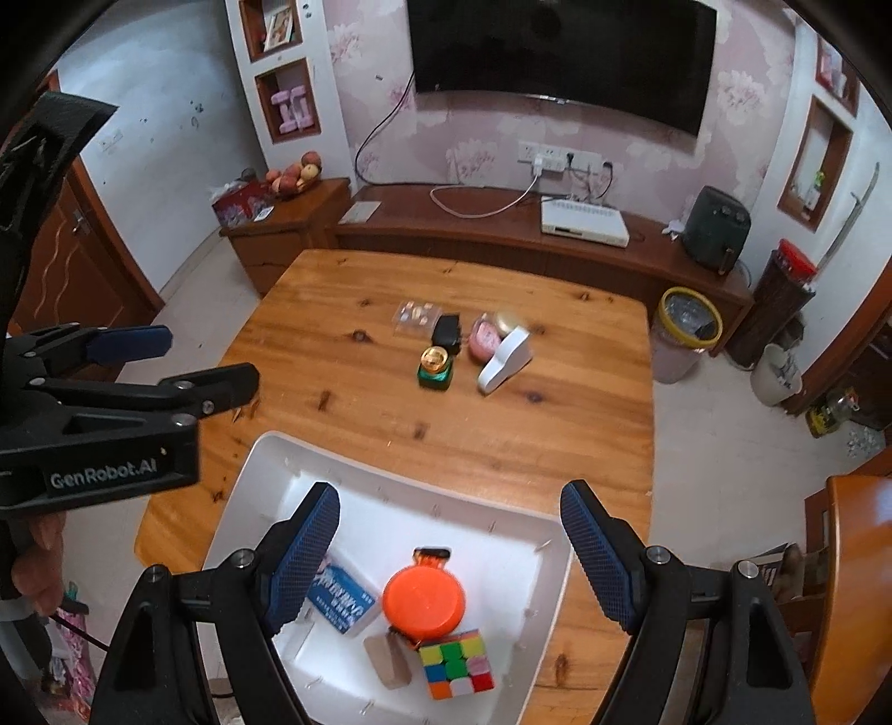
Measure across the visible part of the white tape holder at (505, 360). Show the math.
Actual span ≈ 8.5 cm
Edge pixels: (478, 388), (528, 337)
Apparent span = √((528 − 478)² + (388 − 337)²) = 71 px
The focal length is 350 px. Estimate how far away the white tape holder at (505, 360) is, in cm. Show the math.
Depth = focal length × actual span / apparent span = 350 × 8.5 / 71 = 41.9 cm
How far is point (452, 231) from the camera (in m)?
1.101
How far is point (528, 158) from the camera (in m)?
1.119
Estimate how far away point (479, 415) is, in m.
0.405
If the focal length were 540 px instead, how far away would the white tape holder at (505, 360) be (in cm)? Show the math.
Depth = focal length × actual span / apparent span = 540 × 8.5 / 71 = 64.6 cm
